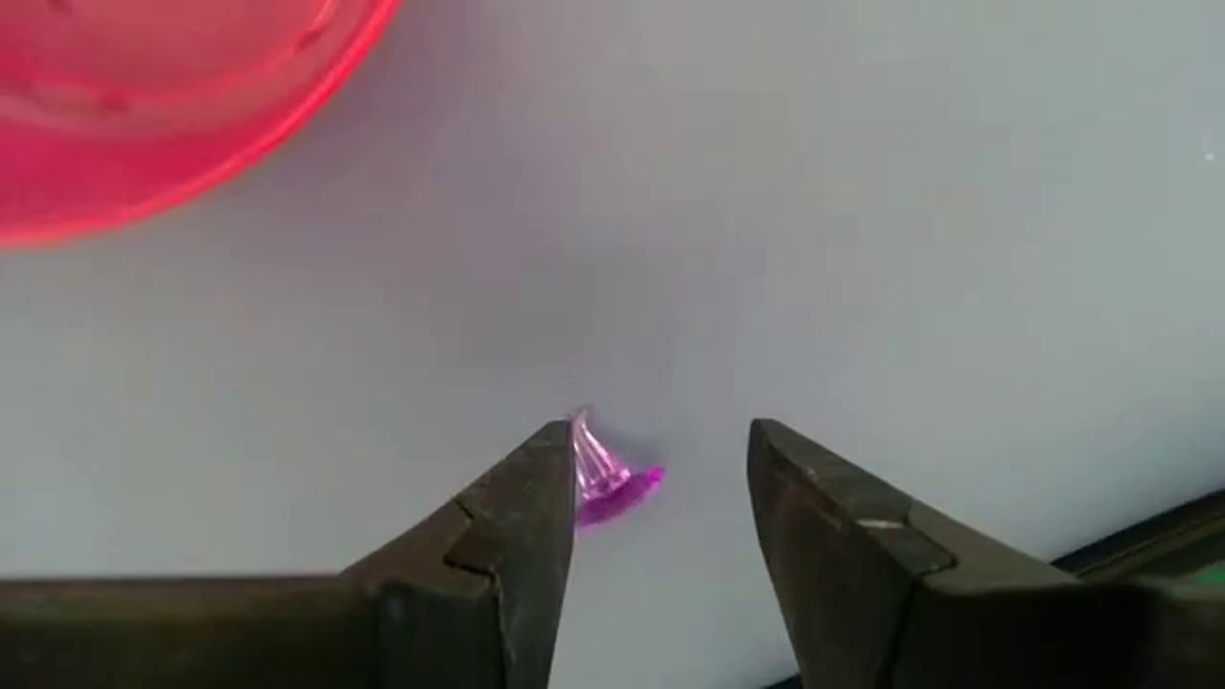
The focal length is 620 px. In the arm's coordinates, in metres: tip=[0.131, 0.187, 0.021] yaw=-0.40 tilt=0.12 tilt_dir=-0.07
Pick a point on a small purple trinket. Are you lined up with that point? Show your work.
Small purple trinket: pixel (603, 475)
Spot straight below the gripper: (643, 388)
Error right in the picture ≈ -0.009 m
Error up in the picture ≈ -0.020 m
Picture right, in the arm's axes = (cos(yaw), sin(yaw)) = (cos(-0.40), sin(-0.40)) = (0.921, -0.389)
Picture up, in the arm's axes = (-sin(yaw), cos(yaw)) = (0.389, 0.921)
Move = error right × picture right + error up × picture up = -0.009 × (0.921, -0.389) + (-0.020) × (0.389, 0.921) = (-0.016, -0.015) m
Goal = tip + move = (0.131, 0.187) + (-0.016, -0.015) = (0.115, 0.172) m
Length of the move = √((-0.016)² + (-0.015)²) = 0.022 m
Lined up (within 0.02 m)? 0.022 ≥ 0.02, so no
